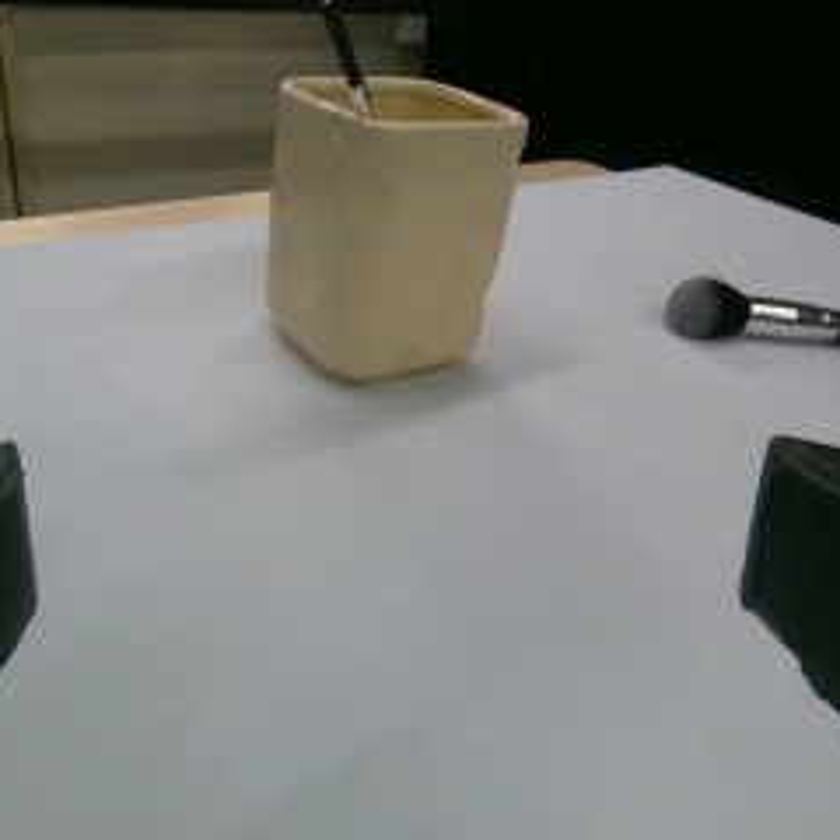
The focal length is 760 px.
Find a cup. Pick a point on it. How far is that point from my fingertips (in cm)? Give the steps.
Where the fingertips would meet: at (377, 470), depth ≈ 11.4 cm
Cup: at (393, 222), depth ≈ 27.9 cm
Ahead = object depth - fingertip depth = 27.9 - 11.4 = 16.5 cm
Right of the fingertips ≈ 2.0 cm
Down from the fingertips ≈ -8.0 cm
Straight-line distance = sqrt(ahead^2 + right^2 + down^2) = sqrt(16.5^2 + 2.0^2 + (-8.0)^2) = 18.4 cm
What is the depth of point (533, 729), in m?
0.19
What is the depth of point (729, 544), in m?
0.26
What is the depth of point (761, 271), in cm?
48.6
